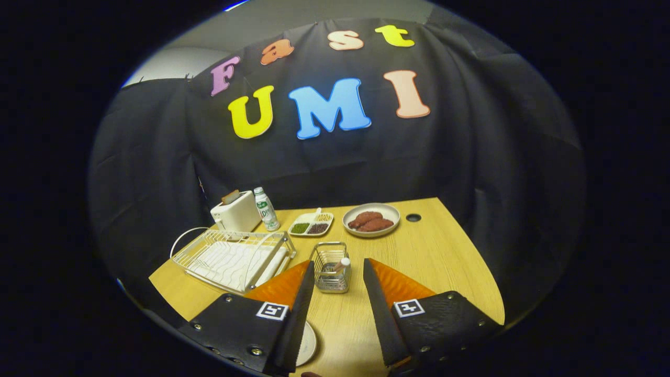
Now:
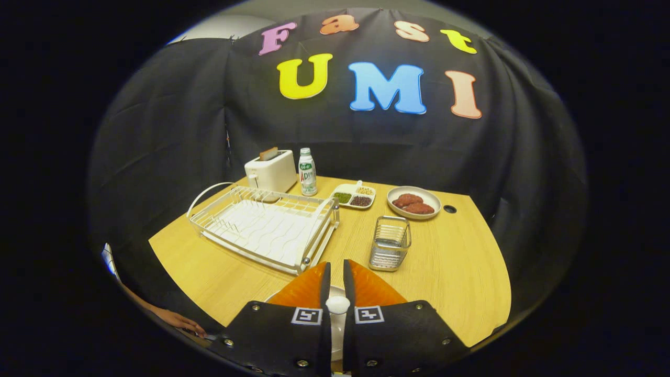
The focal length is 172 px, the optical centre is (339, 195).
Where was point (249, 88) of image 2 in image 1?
[208, 132]
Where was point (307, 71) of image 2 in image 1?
[254, 107]
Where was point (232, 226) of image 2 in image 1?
[205, 264]
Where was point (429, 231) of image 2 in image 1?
[387, 246]
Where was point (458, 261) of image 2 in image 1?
[420, 274]
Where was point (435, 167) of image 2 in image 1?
[395, 178]
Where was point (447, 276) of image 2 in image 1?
hidden
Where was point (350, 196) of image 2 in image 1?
[309, 225]
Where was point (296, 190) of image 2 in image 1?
[261, 227]
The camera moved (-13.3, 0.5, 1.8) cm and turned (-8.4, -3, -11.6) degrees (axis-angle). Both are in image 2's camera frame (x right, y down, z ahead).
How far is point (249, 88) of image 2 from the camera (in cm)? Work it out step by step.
In image 1: (208, 132)
Lens distortion: too large to triangulate
Depth by eye ~ 69.6 cm
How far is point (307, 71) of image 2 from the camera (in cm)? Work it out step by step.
In image 1: (254, 107)
Lens distortion: too large to triangulate
Depth by eye ~ 61.7 cm
